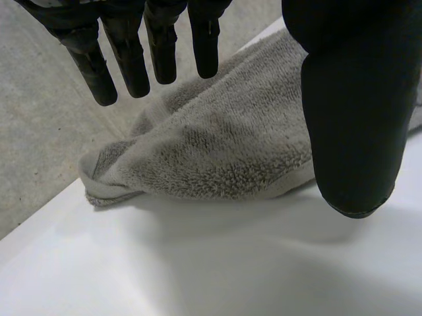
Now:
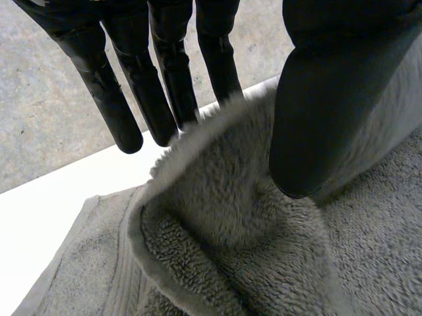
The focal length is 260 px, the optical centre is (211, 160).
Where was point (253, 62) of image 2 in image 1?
[228, 25]
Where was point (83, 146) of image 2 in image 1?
[66, 169]
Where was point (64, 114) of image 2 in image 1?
[29, 136]
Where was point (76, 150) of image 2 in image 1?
[59, 176]
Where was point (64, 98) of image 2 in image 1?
[24, 116]
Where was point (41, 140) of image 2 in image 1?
[10, 176]
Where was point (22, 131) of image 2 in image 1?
out of view
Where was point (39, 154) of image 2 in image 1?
[12, 195]
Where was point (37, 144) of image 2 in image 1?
[5, 183]
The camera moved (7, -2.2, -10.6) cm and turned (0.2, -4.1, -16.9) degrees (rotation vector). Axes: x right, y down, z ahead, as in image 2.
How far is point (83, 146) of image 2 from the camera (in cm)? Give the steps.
In image 1: (66, 169)
Lens distortion: small
Corrected for the turn = (66, 169) rotated by (-0.2, 4.1, 16.9) degrees = (93, 131)
Parallax in y = 131 - 146 = -15 px
Pixels from centre = 131 - 160 = -29 px
Depth = (focal length * move down - pixels from centre * move ahead) / parallax = (260 * (-2.2) - (-29) * (-10.6)) / (-15) = (-572 - 307.4) / (-15) = -879.4 / (-15) = 58.6 cm
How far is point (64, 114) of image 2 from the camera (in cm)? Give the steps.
In image 1: (29, 136)
Lens distortion: small
Corrected for the turn = (29, 136) rotated by (-0.2, 4.1, 16.9) degrees = (69, 91)
Parallax in y = 91 - 114 = -23 px
Pixels from centre = 91 - 160 = -69 px
Depth = (focal length * move down - pixels from centre * move ahead) / parallax = (260 * (-2.2) - (-69) * (-10.6)) / (-23) = (-572 - 731.4) / (-23) = -1303.4 / (-23) = 56.7 cm
